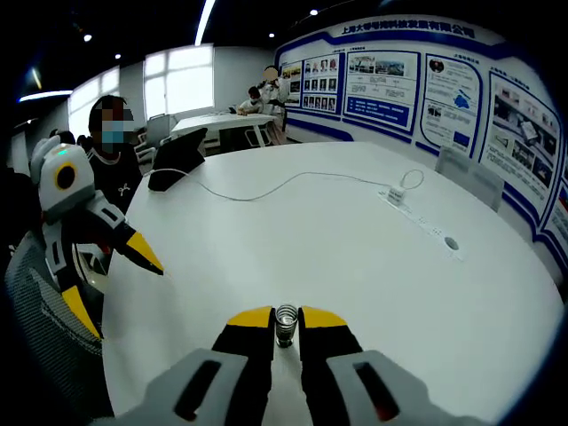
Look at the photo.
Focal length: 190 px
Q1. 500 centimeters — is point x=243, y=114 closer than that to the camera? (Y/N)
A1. Y

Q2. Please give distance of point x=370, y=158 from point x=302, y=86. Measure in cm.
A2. 325.5 centimeters

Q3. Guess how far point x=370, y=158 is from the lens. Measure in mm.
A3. 665 millimeters

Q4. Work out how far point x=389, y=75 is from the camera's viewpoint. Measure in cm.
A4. 148.2 centimeters

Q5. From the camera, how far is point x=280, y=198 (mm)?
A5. 376 millimeters

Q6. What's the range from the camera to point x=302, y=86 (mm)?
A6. 2946 millimeters

